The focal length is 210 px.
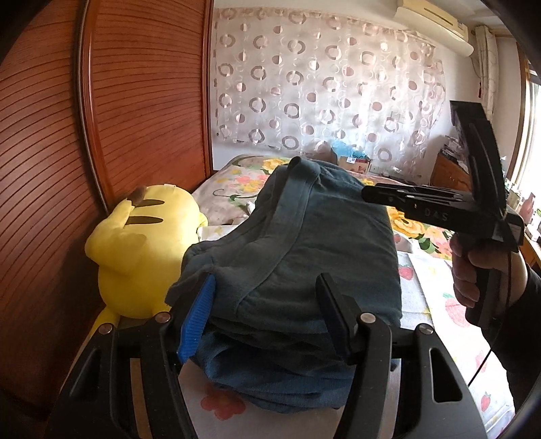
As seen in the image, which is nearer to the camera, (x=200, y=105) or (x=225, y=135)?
(x=200, y=105)

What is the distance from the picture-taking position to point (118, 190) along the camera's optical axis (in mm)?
492

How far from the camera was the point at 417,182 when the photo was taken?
65.40 inches

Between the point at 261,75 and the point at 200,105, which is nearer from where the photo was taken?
the point at 200,105

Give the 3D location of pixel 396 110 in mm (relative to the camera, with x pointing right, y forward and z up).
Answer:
(1148, 1352, 1032)

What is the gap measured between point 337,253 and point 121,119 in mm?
627

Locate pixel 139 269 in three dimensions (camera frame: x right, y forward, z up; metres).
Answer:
(-0.222, 0.316, -0.073)

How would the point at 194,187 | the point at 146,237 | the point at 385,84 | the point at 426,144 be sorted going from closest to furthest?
the point at 146,237 → the point at 194,187 → the point at 385,84 → the point at 426,144

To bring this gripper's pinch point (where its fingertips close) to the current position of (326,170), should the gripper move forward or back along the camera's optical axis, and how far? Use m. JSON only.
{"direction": "forward", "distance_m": 0.096}

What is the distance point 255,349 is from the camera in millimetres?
124

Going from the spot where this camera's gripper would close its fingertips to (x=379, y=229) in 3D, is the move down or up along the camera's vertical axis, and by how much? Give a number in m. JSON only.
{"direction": "up", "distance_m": 0.033}

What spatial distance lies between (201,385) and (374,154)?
2024mm

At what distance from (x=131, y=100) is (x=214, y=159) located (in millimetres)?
1642

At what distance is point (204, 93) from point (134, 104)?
443mm

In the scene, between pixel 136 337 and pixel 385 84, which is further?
pixel 385 84

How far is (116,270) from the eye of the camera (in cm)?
29.9

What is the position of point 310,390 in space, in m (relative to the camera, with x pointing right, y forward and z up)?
(0.031, 0.110, -0.113)

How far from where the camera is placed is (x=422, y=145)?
1443mm

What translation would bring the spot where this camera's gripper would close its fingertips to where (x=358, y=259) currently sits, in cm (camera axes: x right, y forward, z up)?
(6.8, 1.0, 1.1)

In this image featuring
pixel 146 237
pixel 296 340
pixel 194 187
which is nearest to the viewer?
pixel 296 340

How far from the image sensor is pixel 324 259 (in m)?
0.139

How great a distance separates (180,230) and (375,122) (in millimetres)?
1814

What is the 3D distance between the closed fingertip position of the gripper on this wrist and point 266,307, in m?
0.029

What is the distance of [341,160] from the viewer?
61.20 inches

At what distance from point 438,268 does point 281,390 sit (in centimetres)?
33.7

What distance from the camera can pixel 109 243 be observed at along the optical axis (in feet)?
1.009

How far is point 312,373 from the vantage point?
112 millimetres
